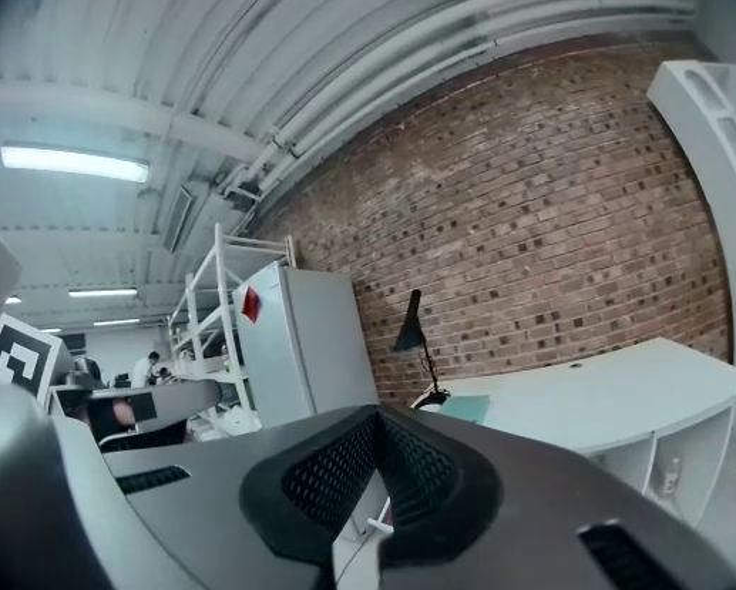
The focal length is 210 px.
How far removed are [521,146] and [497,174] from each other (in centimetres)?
21.1

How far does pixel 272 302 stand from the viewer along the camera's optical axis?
927mm

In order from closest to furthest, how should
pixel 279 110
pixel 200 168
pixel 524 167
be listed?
pixel 524 167 < pixel 279 110 < pixel 200 168

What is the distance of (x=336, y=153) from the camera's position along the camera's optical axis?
1.50 metres

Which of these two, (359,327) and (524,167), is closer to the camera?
(524,167)

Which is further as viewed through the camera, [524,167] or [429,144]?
[429,144]

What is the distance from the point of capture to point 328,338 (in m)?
1.07

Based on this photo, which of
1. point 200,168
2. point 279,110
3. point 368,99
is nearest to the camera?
point 368,99

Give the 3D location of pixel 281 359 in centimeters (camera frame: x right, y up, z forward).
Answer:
(-39.1, -28.9, 91.4)

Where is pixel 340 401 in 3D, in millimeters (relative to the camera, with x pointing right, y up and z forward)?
(-139, -530, 1011)

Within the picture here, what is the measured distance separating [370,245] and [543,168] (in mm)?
1050

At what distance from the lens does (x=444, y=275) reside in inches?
42.83

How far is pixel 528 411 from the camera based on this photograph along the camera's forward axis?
0.57m

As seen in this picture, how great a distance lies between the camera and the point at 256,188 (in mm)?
1693

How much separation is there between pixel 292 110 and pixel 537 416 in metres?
2.31

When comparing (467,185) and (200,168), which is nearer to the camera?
(467,185)

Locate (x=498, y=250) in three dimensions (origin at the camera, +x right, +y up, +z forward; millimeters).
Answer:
(634, 221, 929)

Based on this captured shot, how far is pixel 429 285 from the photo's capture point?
1.14m

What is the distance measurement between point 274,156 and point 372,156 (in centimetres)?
78.7

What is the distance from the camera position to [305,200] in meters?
1.69

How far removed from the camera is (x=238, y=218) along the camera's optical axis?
2.02 meters

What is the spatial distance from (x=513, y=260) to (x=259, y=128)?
6.709 feet

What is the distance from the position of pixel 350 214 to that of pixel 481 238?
0.86 meters
